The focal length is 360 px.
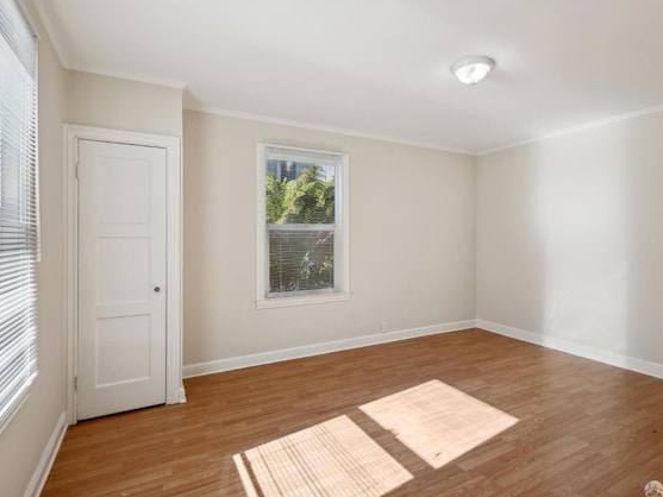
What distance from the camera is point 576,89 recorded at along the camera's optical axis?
3.03 meters

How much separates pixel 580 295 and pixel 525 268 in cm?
73

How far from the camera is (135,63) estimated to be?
8.95 ft

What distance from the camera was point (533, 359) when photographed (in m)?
3.92

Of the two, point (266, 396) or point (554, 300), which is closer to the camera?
point (266, 396)

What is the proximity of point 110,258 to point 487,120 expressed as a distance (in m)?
3.84

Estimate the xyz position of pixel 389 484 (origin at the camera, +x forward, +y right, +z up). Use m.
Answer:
(2.00, 0.33, -1.31)

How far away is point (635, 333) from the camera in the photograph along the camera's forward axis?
141 inches

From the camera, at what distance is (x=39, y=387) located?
2.08 m

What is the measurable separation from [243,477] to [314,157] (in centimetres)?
315

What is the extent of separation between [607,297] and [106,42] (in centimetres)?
503

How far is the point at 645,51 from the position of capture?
238cm

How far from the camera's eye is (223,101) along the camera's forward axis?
346cm

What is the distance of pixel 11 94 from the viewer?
1678mm

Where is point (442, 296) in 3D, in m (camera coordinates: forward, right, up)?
(5.08, 1.57, -0.68)

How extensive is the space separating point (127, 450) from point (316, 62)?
9.66 feet

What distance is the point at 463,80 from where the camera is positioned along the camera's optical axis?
2724 millimetres

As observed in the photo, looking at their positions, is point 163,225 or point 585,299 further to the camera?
point 585,299

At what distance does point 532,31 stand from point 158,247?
3.04m

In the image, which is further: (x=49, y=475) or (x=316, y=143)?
(x=316, y=143)

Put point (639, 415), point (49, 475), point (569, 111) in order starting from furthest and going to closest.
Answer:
point (569, 111) > point (639, 415) > point (49, 475)

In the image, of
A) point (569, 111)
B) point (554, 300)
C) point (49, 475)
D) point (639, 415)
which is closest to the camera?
point (49, 475)

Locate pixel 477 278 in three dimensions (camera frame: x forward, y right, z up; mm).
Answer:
(5328, 2184, -452)
